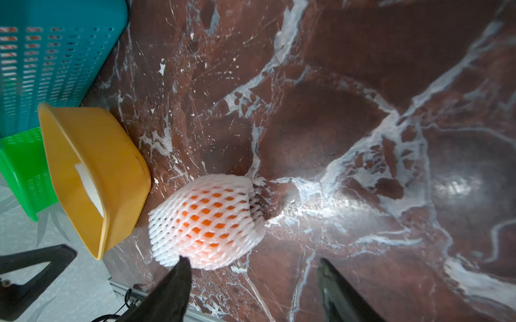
**from the fingertips, is the yellow tub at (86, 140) under 12cm away
Write 1 for yes and 0 for no.**
0

**Is the blue basket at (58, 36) right of the gripper or left of it?**
left

**Depth to the blue basket, please. I need it in centimeters. Just the number.**
15.4

